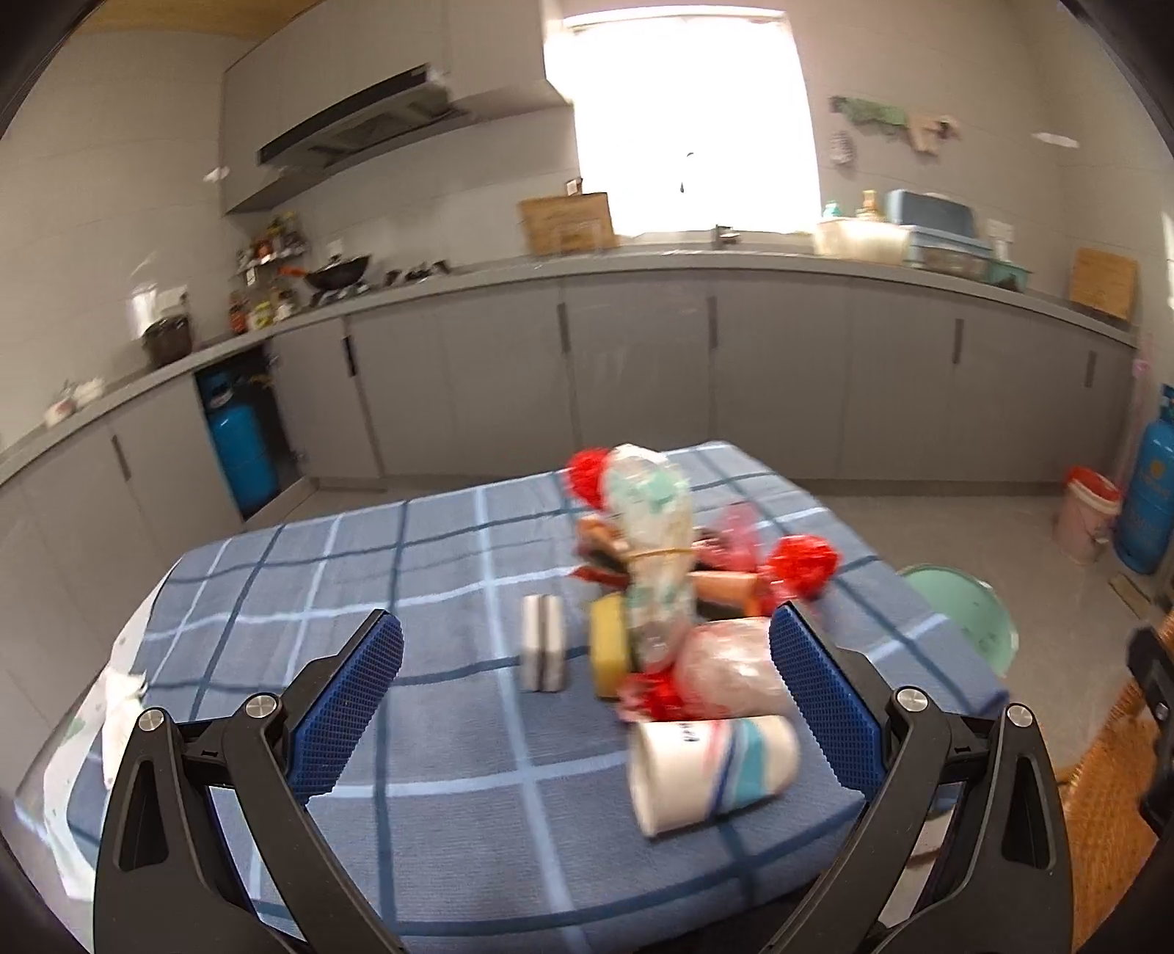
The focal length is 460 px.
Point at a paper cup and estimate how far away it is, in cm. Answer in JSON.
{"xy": [711, 770], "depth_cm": 19.8}
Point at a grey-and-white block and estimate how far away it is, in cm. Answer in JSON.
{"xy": [544, 642], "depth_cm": 29.7}
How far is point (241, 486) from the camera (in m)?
1.493
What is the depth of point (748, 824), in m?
0.200
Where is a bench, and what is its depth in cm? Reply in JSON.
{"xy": [440, 778], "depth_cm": 24.8}
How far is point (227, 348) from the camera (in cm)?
127.4
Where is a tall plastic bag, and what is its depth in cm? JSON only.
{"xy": [652, 544], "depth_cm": 30.7}
